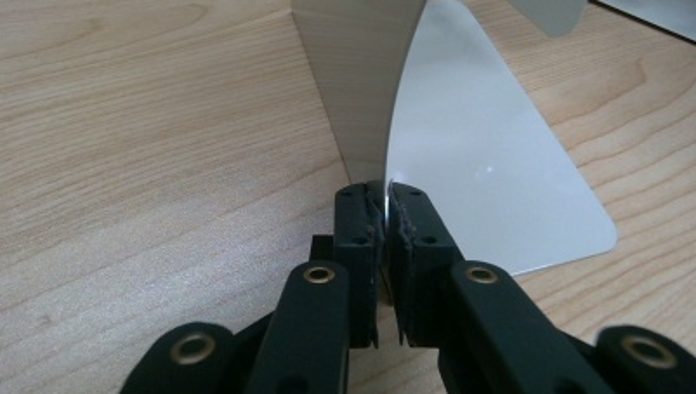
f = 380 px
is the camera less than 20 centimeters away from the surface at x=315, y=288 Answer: yes
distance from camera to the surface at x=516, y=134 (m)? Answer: 0.147 meters
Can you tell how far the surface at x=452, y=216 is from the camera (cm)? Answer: 12.4 centimeters
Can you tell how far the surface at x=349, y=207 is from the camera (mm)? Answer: 89 millimeters
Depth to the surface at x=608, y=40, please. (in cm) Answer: 19.2 centimeters
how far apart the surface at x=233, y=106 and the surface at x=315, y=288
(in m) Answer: 0.091 meters
